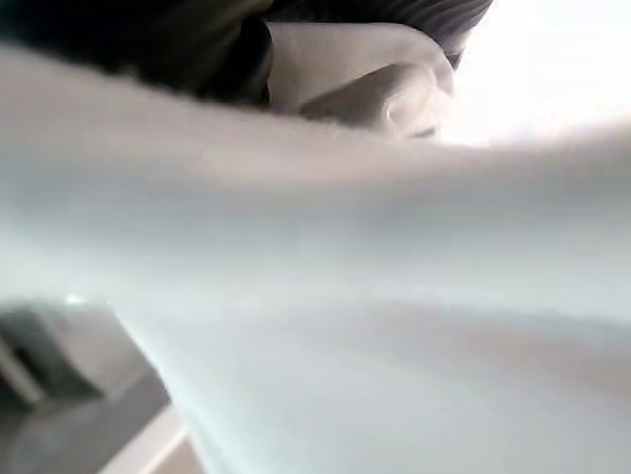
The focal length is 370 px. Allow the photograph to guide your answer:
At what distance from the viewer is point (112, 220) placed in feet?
0.143

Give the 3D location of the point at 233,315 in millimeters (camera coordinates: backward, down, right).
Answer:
(-48, 10, -11)

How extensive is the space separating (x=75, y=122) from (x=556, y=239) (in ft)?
0.203

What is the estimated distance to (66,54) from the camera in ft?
0.161

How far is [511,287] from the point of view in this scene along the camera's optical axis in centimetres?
5.5

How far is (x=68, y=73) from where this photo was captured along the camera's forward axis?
4.8 cm

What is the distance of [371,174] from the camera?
5.2 centimetres

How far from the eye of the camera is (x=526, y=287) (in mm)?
55

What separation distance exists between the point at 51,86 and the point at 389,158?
0.045 meters

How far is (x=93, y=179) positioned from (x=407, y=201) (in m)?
0.039

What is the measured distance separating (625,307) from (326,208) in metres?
0.041

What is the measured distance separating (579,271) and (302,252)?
0.036m

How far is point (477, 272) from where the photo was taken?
55 mm

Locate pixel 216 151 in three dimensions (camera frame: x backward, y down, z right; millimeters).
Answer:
(-49, -11, -13)

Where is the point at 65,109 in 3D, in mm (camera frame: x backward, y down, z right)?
(-45, -16, -31)

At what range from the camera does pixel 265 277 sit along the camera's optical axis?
0.047 m

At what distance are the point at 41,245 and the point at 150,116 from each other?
2.1 centimetres

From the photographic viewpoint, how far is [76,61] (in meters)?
0.050
